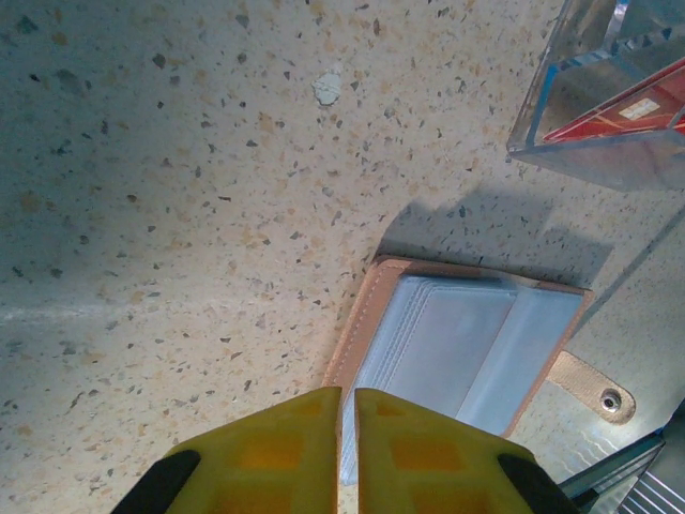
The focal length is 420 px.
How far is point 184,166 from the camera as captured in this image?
0.317ft

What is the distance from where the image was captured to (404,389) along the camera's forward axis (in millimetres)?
165

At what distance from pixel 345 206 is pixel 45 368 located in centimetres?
8.8

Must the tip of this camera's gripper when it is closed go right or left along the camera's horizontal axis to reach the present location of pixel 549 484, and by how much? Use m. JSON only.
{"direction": "right", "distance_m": 0.027}

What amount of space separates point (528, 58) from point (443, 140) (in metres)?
0.041

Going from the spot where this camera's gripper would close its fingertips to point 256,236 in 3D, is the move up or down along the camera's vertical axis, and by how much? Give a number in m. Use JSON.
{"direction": "up", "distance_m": 0.040}

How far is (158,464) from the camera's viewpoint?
0.061 meters

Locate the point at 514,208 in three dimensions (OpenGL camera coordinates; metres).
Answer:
(0.070, 0.020, -0.170)

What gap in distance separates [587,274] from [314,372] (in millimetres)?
172

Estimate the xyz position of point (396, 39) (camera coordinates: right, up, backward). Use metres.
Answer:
(0.014, 0.058, -0.110)

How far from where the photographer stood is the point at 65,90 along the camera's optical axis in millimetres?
79

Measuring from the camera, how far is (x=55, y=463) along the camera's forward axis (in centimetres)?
11.3

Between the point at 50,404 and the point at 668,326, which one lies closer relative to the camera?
the point at 50,404

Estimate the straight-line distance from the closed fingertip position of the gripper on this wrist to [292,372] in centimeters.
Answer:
5.5

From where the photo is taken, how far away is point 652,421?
515mm

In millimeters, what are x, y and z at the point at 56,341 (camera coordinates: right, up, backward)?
(-69, -20, -99)

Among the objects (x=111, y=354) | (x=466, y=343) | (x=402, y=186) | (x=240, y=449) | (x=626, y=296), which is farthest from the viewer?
(x=626, y=296)

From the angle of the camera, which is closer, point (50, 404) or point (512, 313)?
point (50, 404)

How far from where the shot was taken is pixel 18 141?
0.259 feet

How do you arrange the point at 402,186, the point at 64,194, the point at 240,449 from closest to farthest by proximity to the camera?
the point at 240,449
the point at 64,194
the point at 402,186

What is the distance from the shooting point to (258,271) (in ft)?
0.393

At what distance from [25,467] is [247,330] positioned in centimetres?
6.7

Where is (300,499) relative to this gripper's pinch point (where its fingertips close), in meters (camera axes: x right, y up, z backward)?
(-0.007, 0.003, 0.040)

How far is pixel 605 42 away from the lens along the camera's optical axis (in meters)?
0.139

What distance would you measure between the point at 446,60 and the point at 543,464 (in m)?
0.359

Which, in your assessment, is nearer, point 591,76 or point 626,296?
point 591,76
